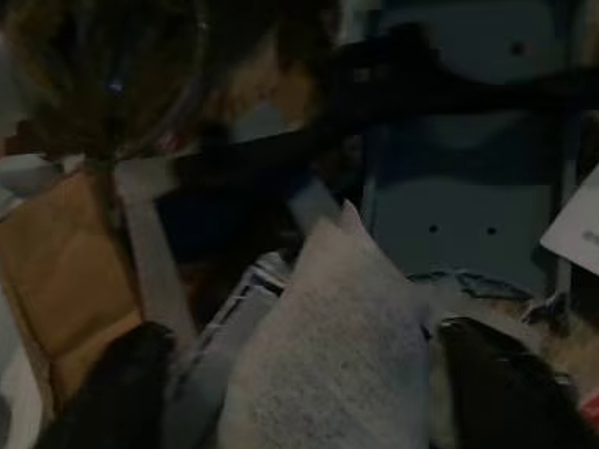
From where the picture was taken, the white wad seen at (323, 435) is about 9.3 cm away.
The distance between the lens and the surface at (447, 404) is 10.0 cm.
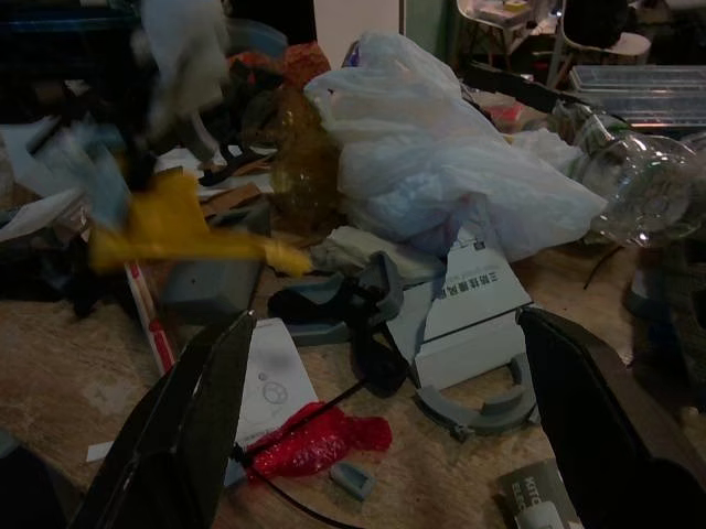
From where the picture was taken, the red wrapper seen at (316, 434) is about 21.7 cm away.
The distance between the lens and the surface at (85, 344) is 28.7 cm.
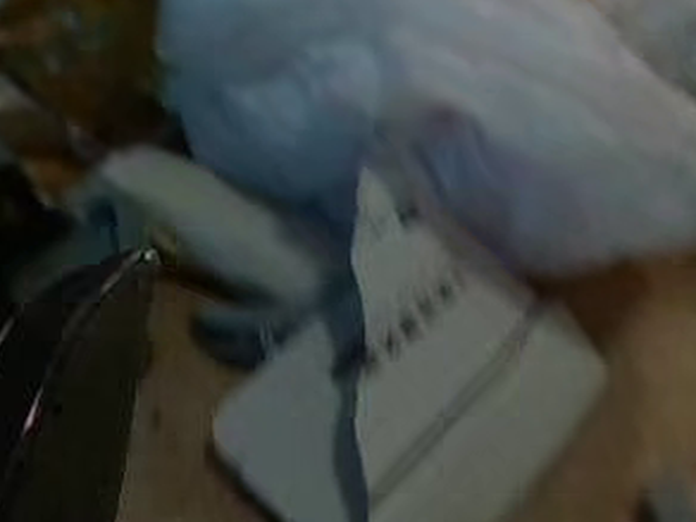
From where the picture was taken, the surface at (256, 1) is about 22.2 cm away.
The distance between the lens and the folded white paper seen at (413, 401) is 21.1 cm.
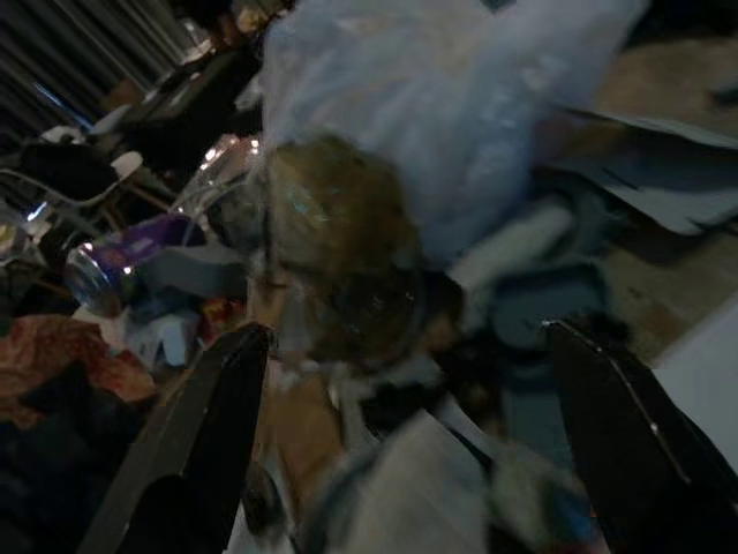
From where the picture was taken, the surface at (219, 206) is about 40.7 cm away.
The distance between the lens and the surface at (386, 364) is 23.2 cm.
